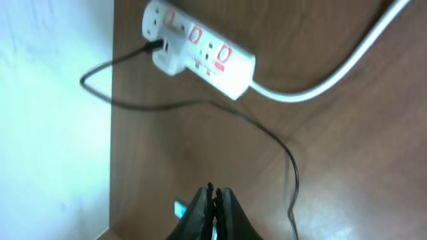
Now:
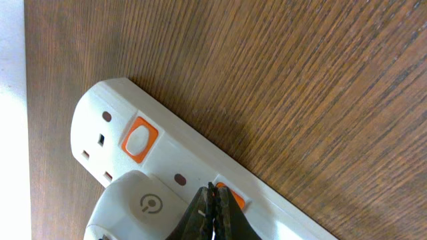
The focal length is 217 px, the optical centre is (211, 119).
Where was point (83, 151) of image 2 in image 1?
[147, 30]
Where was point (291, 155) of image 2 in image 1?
[218, 16]
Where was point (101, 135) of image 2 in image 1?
[155, 19]
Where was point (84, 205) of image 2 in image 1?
[143, 76]
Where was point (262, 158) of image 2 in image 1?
[210, 20]
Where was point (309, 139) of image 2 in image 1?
[222, 8]
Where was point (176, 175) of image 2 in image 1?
[181, 26]
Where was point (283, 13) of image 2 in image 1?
out of view
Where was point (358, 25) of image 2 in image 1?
out of view
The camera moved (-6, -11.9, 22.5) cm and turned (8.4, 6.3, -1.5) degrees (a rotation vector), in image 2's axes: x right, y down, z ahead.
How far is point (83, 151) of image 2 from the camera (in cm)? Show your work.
In image 1: (147, 30)
Lens distortion: small
With the camera's turn undone = (147, 30) rotated by (-8.4, -6.3, 1.5) degrees = (126, 61)
Parallax in y = 61 − 151 = -90 px
Pixels from centre = 61 − 119 = -58 px
Depth = (focal length × move down − pixels from centre × move ahead) / parallax = (217 × (-11.9) − (-58) × 22.5) / (-90) = (-2582.3 − (-1305)) / (-90) = -1277.3 / (-90) = 14.2 cm
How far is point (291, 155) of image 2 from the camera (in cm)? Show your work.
In image 1: (218, 16)
Lens distortion: small
With the camera's turn undone = (218, 16) rotated by (-8.4, -6.3, 1.5) degrees = (196, 52)
Parallax in y = 52 − 155 = -103 px
Pixels from centre = 52 − 119 = -67 px
Depth = (focal length × move down − pixels from centre × move ahead) / parallax = (217 × (-11.9) − (-67) × 22.5) / (-103) = (-2582.3 − (-1507.5)) / (-103) = -1074.8 / (-103) = 10.4 cm
